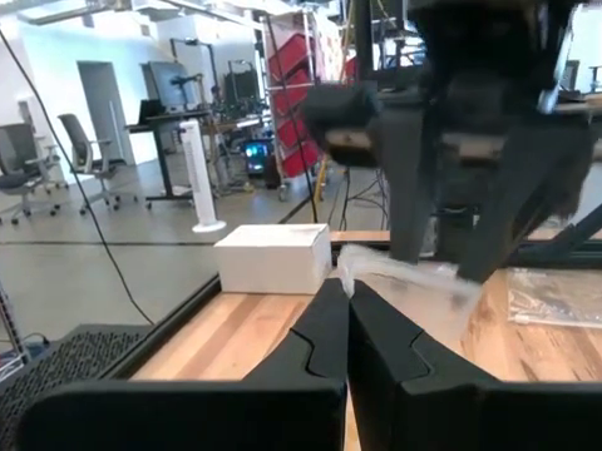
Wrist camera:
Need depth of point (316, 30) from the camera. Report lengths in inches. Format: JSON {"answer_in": 136.8}
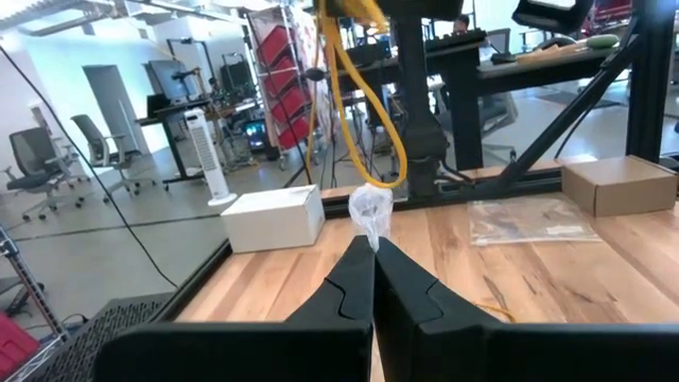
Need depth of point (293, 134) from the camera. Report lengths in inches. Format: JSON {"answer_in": 140.4}
